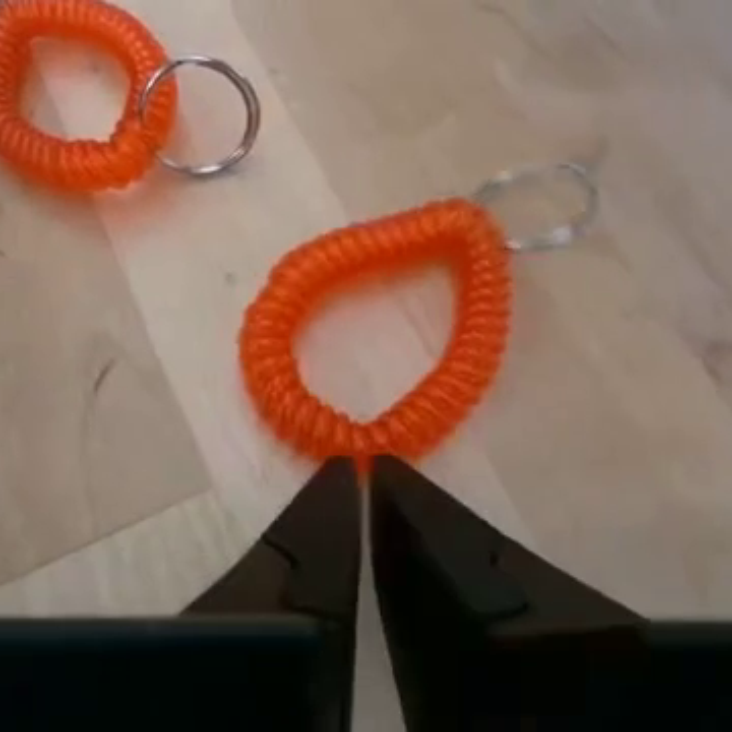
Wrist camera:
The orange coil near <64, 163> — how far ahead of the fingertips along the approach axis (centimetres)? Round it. 4 centimetres from the fingertips.
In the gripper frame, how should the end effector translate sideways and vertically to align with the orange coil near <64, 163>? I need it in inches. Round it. It's 2 inches left and 2 inches up.
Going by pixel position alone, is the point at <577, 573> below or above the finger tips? In the picture, the point at <577, 573> is below the finger tips.
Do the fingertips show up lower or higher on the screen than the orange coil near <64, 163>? In the photo, the fingertips appear lower than the orange coil near <64, 163>.
